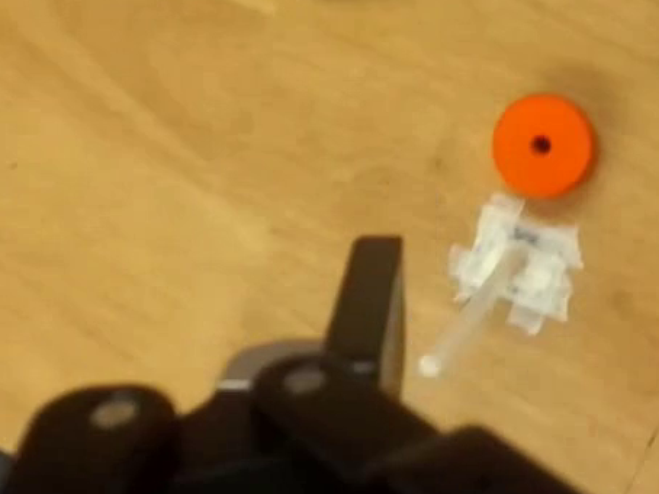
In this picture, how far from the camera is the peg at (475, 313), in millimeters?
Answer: 343 millimeters
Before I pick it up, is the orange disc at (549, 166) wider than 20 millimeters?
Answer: Yes
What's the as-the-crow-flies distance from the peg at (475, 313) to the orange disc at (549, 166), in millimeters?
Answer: 62 millimeters
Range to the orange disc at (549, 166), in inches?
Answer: 14.8 inches
